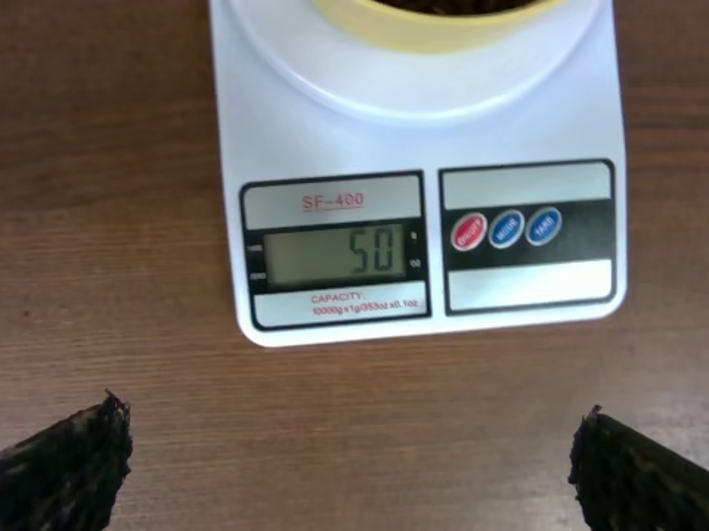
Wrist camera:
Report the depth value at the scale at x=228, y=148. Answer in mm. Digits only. 176
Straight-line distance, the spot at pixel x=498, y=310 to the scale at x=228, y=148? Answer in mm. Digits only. 119
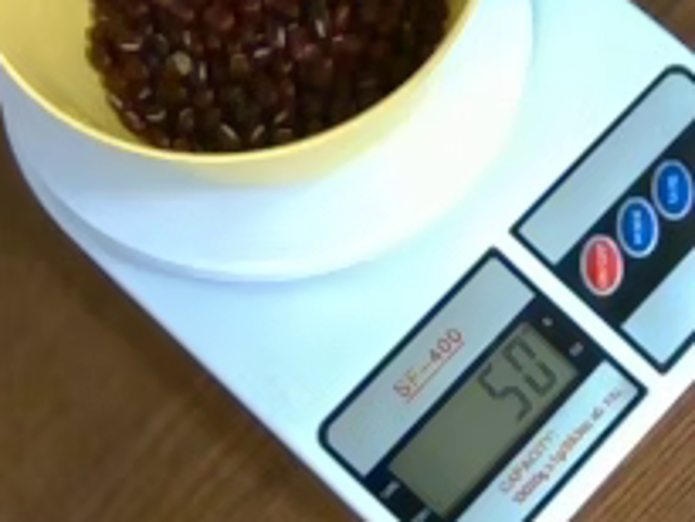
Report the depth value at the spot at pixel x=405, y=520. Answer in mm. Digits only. 276
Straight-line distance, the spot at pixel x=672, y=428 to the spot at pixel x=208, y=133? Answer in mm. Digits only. 144
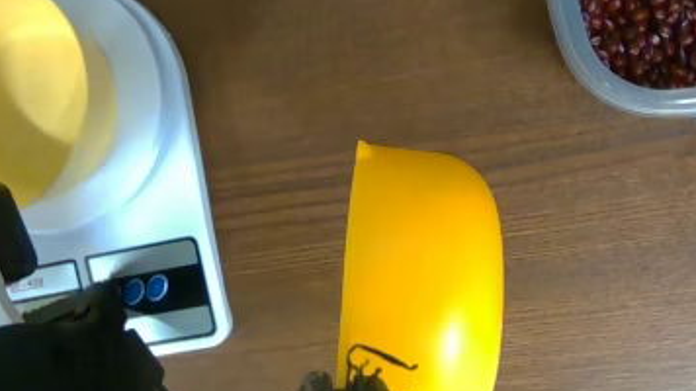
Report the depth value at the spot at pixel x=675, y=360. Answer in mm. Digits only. 321
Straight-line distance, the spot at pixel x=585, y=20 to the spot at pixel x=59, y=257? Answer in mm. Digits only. 305
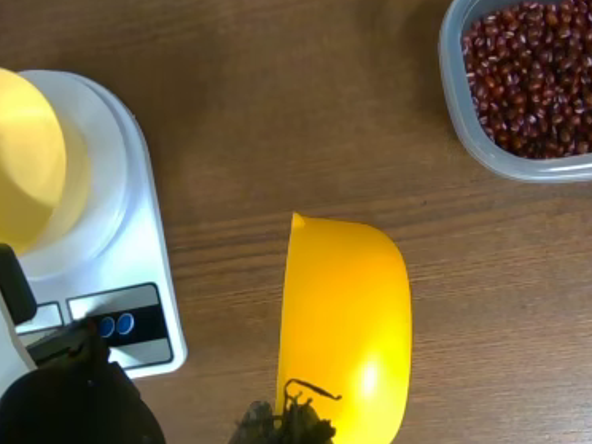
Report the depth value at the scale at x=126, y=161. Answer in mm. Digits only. 338
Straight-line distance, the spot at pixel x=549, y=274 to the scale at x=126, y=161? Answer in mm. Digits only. 279
